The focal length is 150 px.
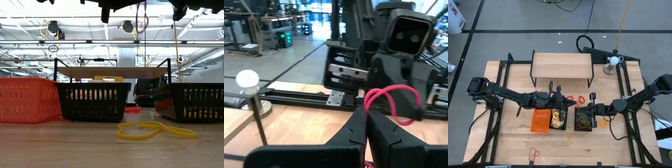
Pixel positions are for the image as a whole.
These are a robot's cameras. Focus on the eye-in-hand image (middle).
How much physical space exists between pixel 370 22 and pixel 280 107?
1.388 ft

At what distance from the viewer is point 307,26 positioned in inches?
209.89

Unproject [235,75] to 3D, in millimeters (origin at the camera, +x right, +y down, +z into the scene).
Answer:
(-1783, -162, 2875)

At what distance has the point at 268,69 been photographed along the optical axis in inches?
122.58

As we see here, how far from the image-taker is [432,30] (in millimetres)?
173

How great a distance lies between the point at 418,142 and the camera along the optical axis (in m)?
0.057

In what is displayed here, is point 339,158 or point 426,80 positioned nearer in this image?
point 339,158

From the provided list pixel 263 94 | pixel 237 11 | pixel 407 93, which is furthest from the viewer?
pixel 237 11

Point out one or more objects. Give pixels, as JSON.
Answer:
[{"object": "red rubber band", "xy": [389, 88]}]

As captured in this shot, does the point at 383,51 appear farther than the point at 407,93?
Yes

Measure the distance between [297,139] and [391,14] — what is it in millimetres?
384

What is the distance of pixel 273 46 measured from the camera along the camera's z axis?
14.123 ft

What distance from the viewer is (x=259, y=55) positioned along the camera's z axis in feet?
13.030

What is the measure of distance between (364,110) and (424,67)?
0.341ft

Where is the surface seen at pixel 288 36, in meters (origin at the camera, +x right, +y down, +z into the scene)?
(-1.337, -1.353, 4.508)

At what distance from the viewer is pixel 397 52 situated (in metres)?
0.192

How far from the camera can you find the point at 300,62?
3.464 m

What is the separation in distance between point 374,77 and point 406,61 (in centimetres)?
4.5
